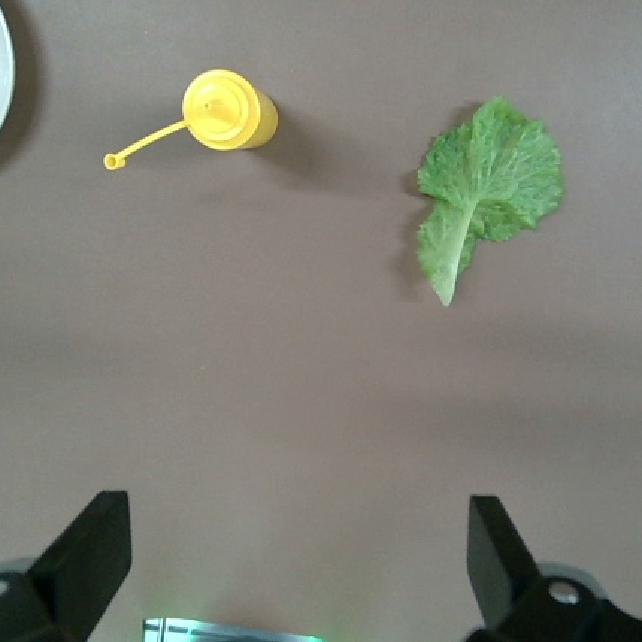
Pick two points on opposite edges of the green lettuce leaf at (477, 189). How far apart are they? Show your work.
Real size ≈ 14.1 cm
Edge pixels: (418, 242), (543, 132)
Size in the image = √((543 − 418)² + (242 − 132)²) = 167 px
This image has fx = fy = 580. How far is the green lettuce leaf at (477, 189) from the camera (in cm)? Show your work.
Depth = focal length × real size ÷ size in the image = 580 × 14.1 ÷ 167 = 49.0 cm
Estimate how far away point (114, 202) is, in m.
0.506
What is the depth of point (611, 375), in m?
0.553
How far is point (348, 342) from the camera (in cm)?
54.3
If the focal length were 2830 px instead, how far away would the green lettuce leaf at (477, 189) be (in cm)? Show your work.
Depth = focal length × real size ÷ size in the image = 2830 × 14.1 ÷ 167 = 238.9 cm
